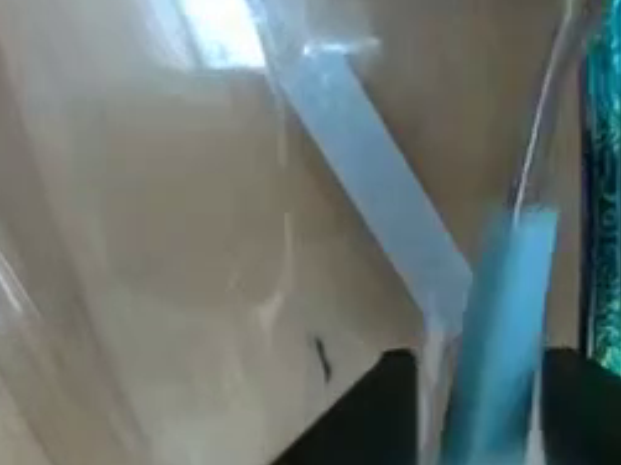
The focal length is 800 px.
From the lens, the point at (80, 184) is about 12.0 cm away.
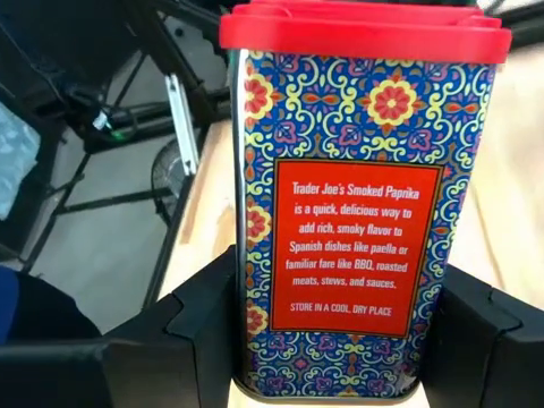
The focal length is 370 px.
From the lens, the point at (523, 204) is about 34.8 cm away.
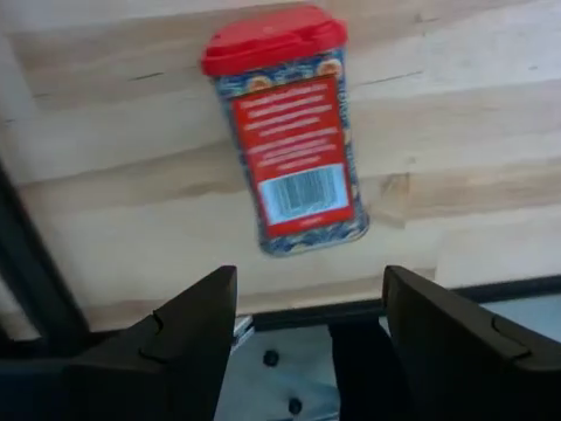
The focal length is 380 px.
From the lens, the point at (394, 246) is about 24.1 cm away.
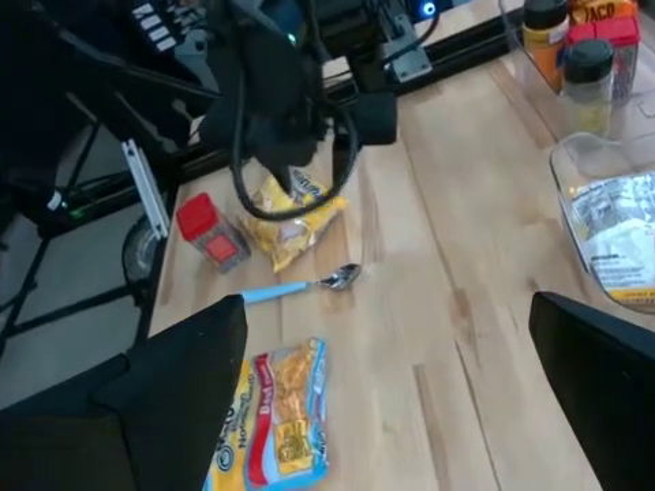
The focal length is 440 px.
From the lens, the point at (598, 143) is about 45.8 cm away.
